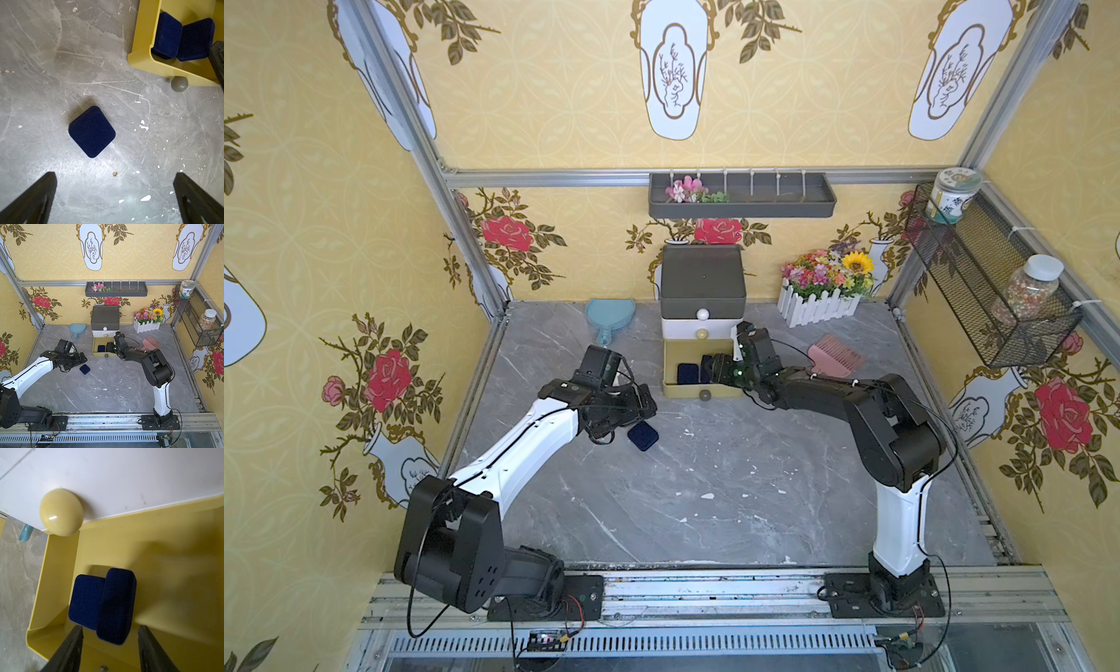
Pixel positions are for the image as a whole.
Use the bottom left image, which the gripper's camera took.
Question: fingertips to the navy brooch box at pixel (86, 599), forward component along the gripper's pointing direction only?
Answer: 58 millimeters.

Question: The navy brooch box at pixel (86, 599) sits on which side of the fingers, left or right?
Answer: Left.

